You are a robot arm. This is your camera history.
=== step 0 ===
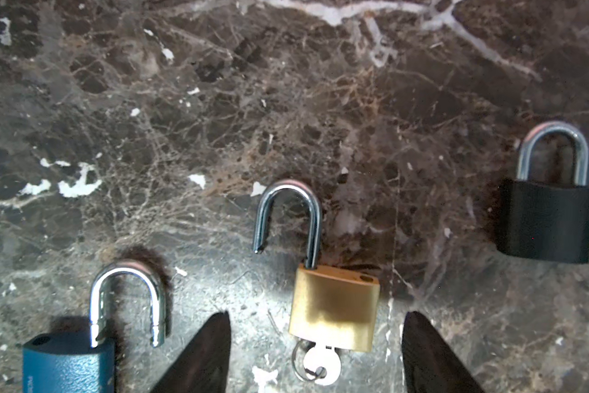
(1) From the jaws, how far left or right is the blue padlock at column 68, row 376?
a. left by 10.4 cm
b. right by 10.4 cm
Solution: a
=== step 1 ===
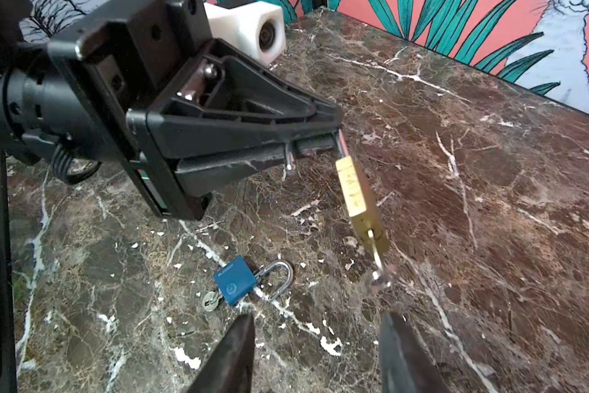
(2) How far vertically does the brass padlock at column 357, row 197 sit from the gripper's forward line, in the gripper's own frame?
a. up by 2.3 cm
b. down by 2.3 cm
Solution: a
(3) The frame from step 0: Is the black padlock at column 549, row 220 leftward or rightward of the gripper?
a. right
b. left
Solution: a
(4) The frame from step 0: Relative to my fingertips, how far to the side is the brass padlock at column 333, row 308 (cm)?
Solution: right by 1.0 cm
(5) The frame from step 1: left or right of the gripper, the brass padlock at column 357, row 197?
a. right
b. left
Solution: a
